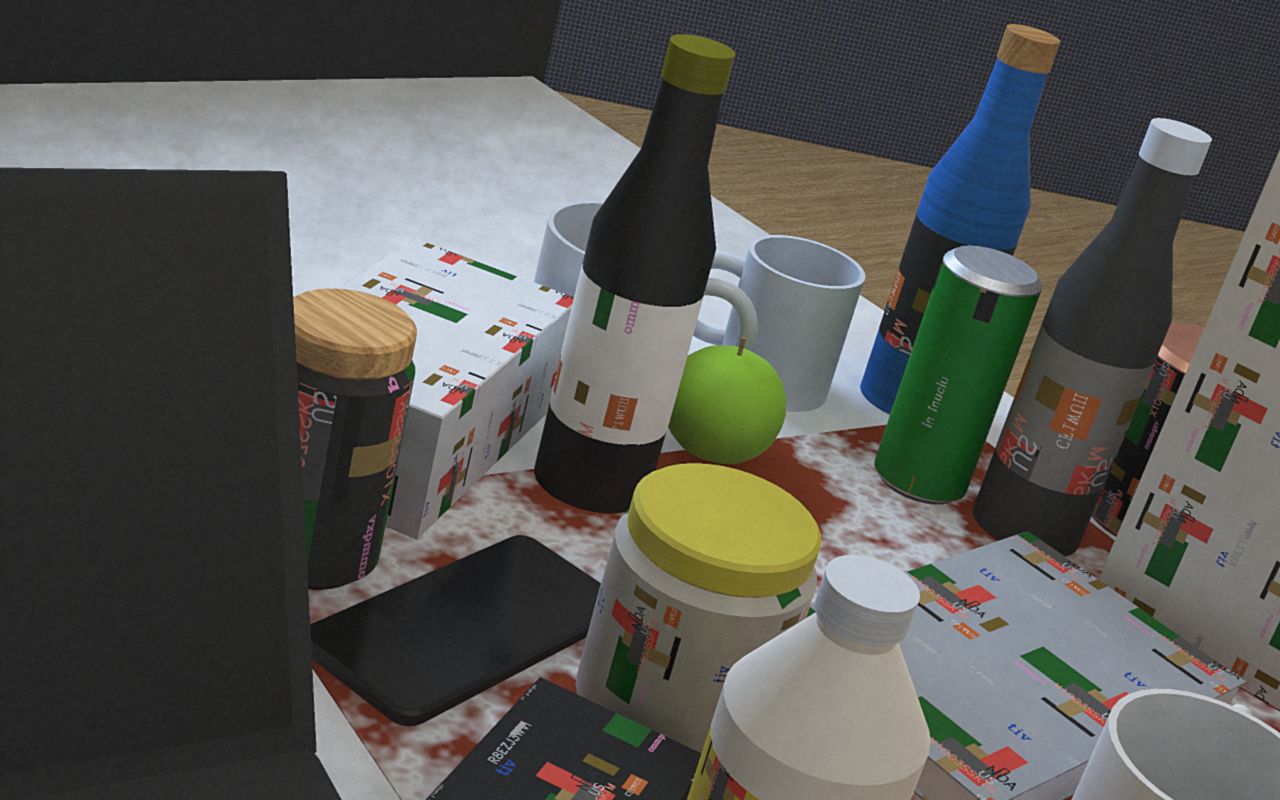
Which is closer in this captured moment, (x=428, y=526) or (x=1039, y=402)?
(x=428, y=526)

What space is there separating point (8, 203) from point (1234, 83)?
3195 mm

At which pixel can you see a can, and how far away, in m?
[957, 373], 0.917 m

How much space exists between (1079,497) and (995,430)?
0.145 meters

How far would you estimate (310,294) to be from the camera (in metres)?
0.735

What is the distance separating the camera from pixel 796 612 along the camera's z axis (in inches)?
27.04

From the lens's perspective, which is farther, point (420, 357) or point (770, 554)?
point (420, 357)

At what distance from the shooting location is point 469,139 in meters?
1.288

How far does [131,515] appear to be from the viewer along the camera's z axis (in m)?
0.617

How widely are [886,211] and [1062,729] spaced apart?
2.488 m

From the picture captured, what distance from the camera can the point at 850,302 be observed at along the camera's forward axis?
999 millimetres

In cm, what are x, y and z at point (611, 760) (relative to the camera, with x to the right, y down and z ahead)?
(-1.1, 13.4, 65.7)

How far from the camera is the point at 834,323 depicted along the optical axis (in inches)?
39.30

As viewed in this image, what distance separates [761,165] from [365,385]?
8.519 feet

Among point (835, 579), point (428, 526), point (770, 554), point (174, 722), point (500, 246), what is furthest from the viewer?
point (500, 246)

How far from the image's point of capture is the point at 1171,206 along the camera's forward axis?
859mm

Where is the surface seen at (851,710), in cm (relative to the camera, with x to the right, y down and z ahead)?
(6.4, 9.5, 53.9)

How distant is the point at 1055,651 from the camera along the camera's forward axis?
0.817m
